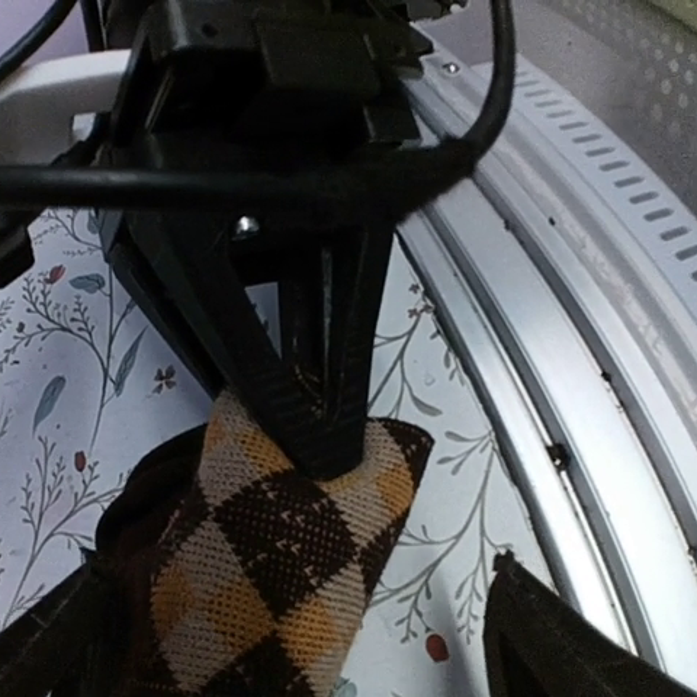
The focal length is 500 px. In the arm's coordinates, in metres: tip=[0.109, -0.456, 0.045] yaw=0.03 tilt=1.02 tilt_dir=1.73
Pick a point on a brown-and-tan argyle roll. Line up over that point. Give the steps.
Brown-and-tan argyle roll: at (247, 601)
Where the gripper would land: (300, 592)
Gap right in the image ~ -0.010 m
Gap up in the image ~ -0.002 m
Image right, in the arm's axes = (cos(yaw), sin(yaw)) = (cos(0.03), sin(0.03)) = (1.000, 0.030)
Image up, in the arm's axes = (-sin(yaw), cos(yaw)) = (-0.030, 1.000)
Move = gap right * image right + gap up * image up = -0.010 * (1.000, 0.030) + (-0.002) * (-0.030, 1.000) = (-0.010, -0.002) m
Target = tip + move = (0.109, -0.456) + (-0.010, -0.002) = (0.099, -0.458) m
Length of the move = sqrt((-0.010)**2 + (-0.002)**2) = 0.010 m
Already lined up (within 0.02 m)? 0.010 < 0.02, so yes
